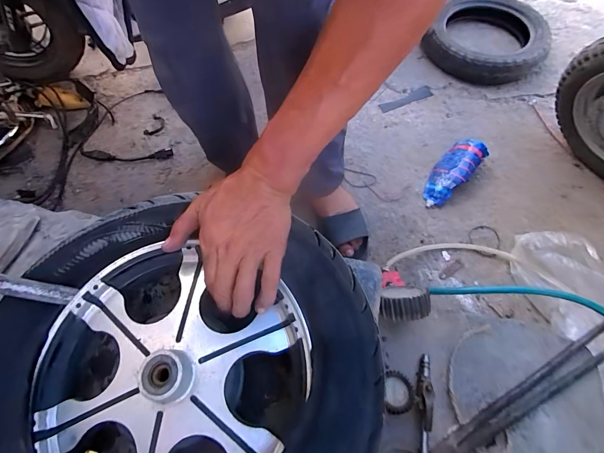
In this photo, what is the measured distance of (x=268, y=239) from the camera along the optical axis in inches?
13.67

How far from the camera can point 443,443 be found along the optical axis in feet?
1.507

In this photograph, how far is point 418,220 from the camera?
0.891m

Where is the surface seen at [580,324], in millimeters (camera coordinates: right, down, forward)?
(562, 195, 747)

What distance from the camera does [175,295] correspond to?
0.425 meters

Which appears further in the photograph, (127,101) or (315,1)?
(127,101)

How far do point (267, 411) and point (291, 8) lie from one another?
0.479m

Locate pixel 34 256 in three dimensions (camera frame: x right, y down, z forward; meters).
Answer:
(-0.356, 0.038, 0.448)

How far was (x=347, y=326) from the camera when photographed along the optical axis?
32.8 cm

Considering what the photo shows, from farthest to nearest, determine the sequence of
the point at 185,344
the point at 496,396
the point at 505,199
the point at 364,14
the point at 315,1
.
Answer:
the point at 505,199 → the point at 496,396 → the point at 315,1 → the point at 185,344 → the point at 364,14

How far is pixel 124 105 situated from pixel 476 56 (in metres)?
1.096

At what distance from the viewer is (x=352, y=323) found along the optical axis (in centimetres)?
32.9

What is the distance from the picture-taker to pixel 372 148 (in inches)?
39.80

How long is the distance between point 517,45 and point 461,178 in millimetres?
613

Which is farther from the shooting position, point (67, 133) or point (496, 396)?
point (67, 133)

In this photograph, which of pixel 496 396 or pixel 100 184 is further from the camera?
pixel 100 184

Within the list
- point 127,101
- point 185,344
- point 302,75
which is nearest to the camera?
point 302,75

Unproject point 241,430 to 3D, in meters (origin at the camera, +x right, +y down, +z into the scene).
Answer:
(-0.054, 0.177, 0.315)

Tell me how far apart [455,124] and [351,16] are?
2.891ft

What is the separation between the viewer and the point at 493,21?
1.178 metres

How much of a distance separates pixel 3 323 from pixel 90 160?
79.2cm

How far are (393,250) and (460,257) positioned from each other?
0.154 metres

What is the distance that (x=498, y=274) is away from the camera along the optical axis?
2.733 feet
